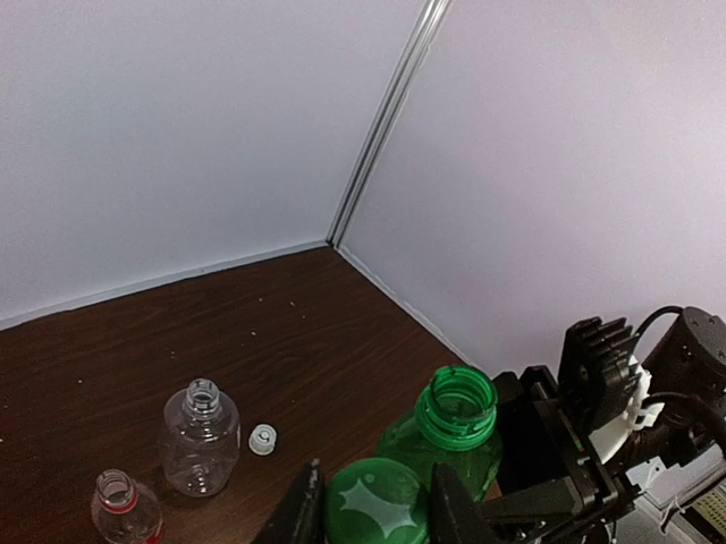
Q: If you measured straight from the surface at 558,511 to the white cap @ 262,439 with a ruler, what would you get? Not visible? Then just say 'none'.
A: The segment joining the surface at 558,511 and the white cap @ 262,439 has a length of 36.7 cm.
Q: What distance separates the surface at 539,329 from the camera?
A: The z-distance from the camera to the surface at 539,329 is 68.8 cm.
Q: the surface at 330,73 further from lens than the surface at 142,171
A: Yes
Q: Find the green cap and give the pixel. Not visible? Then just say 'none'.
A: 386,501
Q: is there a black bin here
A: No
